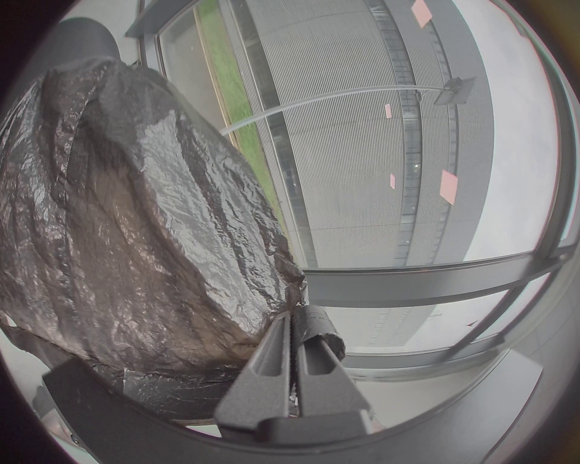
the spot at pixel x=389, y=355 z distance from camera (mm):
1304
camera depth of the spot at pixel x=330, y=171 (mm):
525
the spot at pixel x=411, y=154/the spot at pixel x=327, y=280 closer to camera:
spot at pixel x=411, y=154
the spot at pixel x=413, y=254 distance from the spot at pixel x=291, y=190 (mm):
615
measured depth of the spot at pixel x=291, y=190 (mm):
605
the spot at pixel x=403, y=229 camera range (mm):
570
